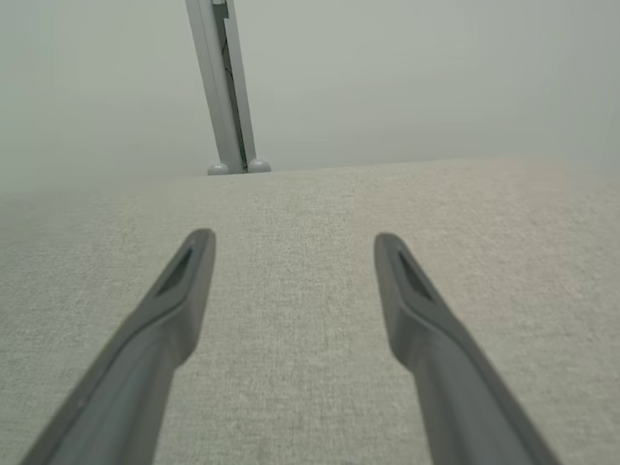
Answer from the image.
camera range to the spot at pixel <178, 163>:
68.2 centimeters.
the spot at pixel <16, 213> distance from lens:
35.5 centimeters.
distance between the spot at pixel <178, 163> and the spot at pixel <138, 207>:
36.1 centimeters.
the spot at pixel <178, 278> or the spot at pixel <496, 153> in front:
The spot at pixel <178, 278>.
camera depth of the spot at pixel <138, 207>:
34.3 centimeters.
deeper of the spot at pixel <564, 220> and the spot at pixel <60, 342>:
The spot at pixel <564, 220>.
